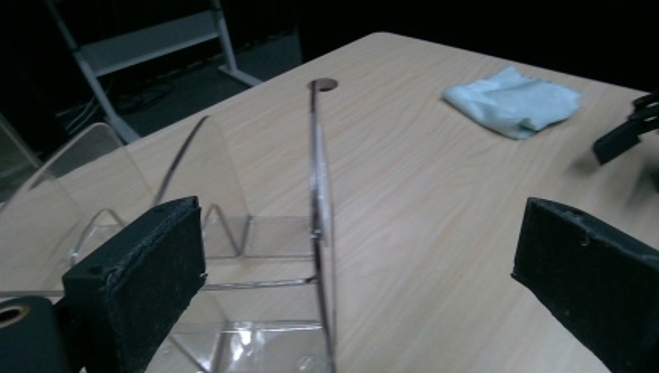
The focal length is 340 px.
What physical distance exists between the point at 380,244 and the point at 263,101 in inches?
12.11

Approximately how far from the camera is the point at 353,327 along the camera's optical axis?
0.245 metres

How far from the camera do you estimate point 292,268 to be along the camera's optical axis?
28.6cm

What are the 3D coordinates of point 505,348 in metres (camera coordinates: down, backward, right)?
(0.109, -0.226, 0.119)

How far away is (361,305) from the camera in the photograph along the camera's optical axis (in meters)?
0.256

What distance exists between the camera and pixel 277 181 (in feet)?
1.209

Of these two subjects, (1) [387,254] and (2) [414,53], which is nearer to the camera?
(1) [387,254]

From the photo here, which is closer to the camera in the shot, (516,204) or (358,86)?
(516,204)

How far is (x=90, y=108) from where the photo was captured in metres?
1.837

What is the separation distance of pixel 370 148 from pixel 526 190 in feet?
0.553

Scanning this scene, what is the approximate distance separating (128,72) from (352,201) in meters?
2.158

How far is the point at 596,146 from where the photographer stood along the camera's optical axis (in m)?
0.317

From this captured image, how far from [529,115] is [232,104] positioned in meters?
0.399

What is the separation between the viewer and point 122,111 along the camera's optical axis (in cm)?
190.2

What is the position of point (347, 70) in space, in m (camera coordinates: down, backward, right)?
(-0.194, -0.564, 0.030)

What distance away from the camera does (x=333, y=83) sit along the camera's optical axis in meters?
0.533

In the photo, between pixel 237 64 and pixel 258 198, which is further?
pixel 237 64

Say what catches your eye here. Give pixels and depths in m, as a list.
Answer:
- cloth (513, 100): 0.429 m
